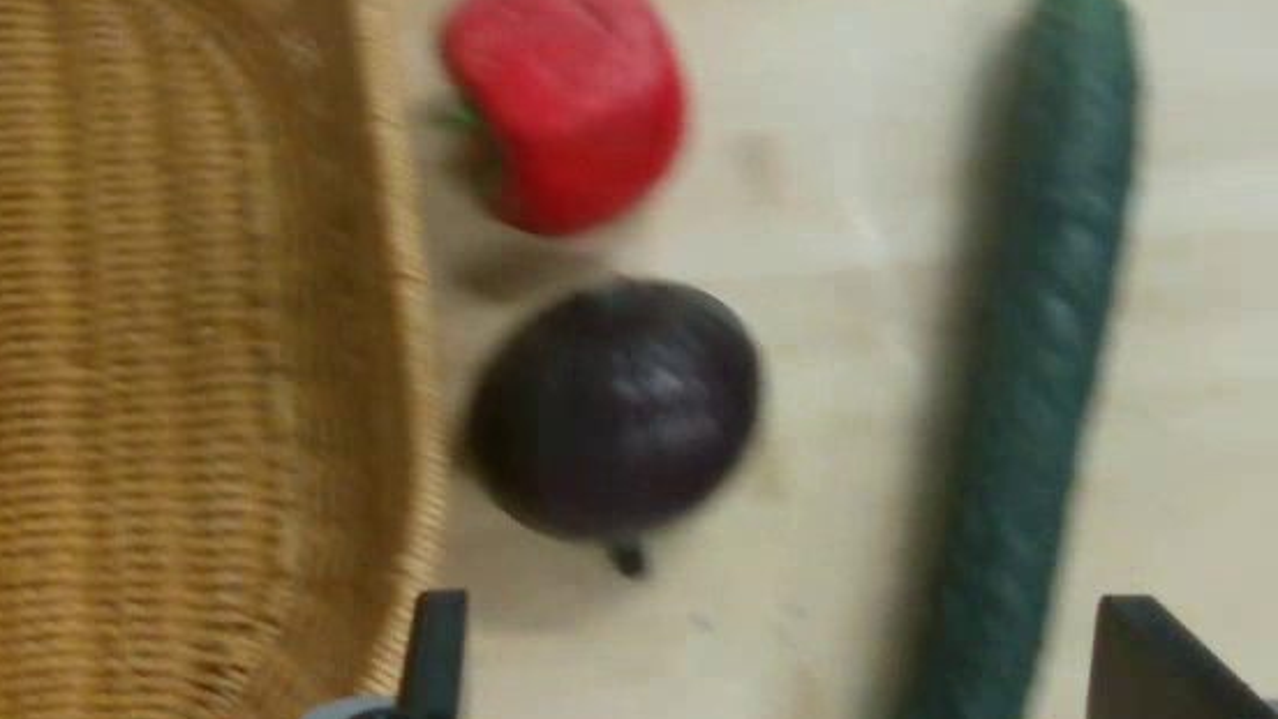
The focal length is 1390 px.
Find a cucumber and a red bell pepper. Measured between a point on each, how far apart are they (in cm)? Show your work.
Cucumber: pixel (1075, 93), depth ~ 40.2 cm
Red bell pepper: pixel (562, 56), depth ~ 38.3 cm
Difference in the image plane ~ 14.7 cm
Depth difference = 40.2 - 38.3 = 1.9 cm
Straight-line distance = sqrt(difference in the image plane**2 + depth difference**2) = sqrt(14.7**2 + 1.9**2) = 14.8 cm
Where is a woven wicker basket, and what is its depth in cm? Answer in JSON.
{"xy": [146, 380], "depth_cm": 41.7}
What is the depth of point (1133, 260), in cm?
42.5
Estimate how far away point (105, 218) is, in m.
0.431
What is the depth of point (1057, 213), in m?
0.390
